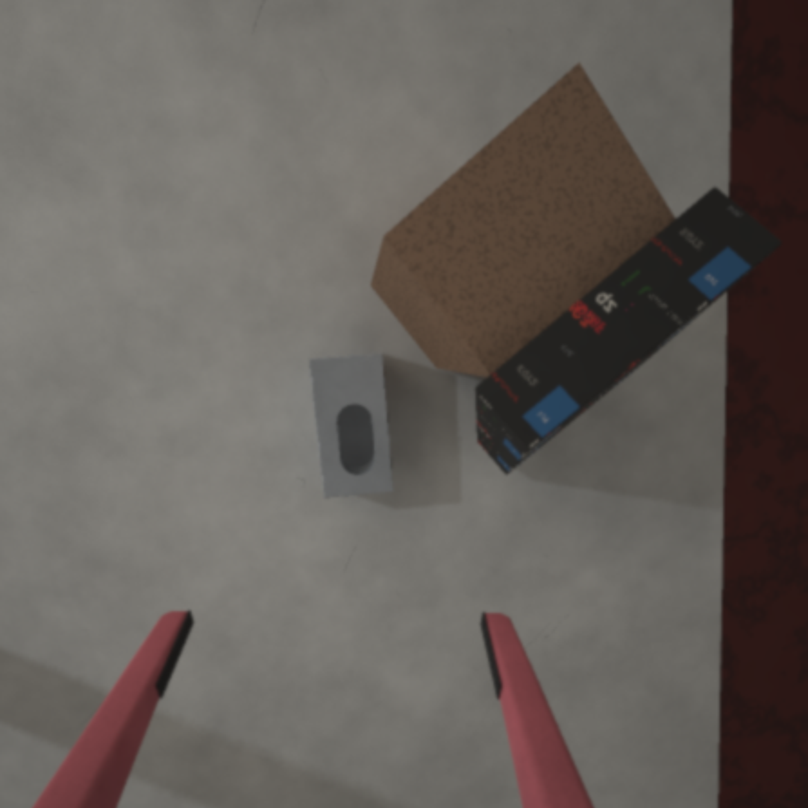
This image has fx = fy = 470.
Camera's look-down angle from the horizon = 81 deg
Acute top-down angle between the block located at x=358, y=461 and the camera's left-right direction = 86 deg
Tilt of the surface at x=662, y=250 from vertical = 66 deg
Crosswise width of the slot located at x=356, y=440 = 0.7 inches
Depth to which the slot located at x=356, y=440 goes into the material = 0.7 inches
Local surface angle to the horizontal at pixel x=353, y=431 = 0 deg
